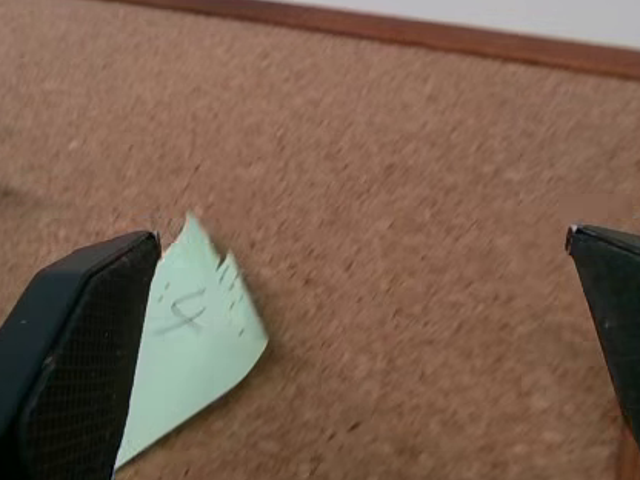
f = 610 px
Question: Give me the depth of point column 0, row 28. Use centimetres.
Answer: Approximately 26.8 cm.

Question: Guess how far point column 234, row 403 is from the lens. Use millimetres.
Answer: Approximately 130 mm.

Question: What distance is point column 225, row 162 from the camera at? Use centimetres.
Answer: Approximately 18.6 cm.

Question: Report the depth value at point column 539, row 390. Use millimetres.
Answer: Approximately 127 mm.

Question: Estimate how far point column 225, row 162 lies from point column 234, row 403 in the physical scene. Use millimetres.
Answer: Approximately 82 mm.

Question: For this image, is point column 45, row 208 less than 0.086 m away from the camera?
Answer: No.

